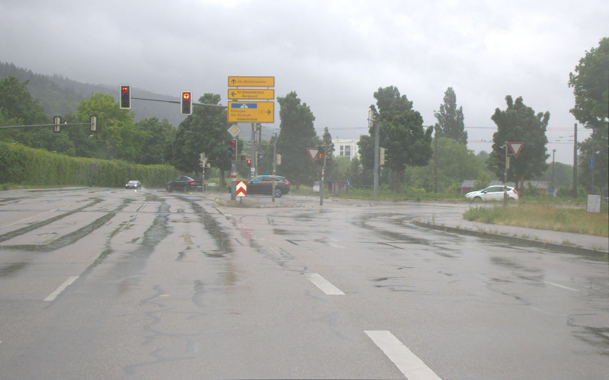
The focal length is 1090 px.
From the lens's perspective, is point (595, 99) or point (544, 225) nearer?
point (544, 225)

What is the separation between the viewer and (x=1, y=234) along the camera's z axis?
25816mm

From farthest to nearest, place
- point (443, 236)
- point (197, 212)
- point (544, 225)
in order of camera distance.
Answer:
point (197, 212)
point (443, 236)
point (544, 225)

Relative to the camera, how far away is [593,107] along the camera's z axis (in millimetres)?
53001

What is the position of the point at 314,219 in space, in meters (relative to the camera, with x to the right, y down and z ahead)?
(0.67, 1.85, 60.29)

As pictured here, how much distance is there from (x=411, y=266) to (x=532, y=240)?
386 inches

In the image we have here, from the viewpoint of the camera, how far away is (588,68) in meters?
54.9

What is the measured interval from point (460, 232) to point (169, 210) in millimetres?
28907

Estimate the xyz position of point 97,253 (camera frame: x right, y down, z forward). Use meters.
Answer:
(-3.79, 1.24, 20.10)

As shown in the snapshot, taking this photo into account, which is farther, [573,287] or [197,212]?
[197,212]

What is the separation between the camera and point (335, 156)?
60042mm

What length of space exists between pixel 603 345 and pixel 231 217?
1996 inches

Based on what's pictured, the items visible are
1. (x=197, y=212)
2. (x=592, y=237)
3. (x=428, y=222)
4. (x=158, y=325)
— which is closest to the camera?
(x=158, y=325)

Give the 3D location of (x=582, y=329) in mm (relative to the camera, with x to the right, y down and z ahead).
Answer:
(2822, 1438, 10969)

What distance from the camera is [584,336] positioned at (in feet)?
35.0

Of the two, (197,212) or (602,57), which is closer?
(602,57)

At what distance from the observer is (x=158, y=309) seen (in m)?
12.1

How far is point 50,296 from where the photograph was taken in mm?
13411

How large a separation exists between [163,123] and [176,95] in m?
1.71

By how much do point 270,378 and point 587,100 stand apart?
47481 mm

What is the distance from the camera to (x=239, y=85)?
198 ft

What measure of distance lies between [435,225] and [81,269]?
2229 centimetres

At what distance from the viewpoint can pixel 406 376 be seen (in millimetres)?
8288
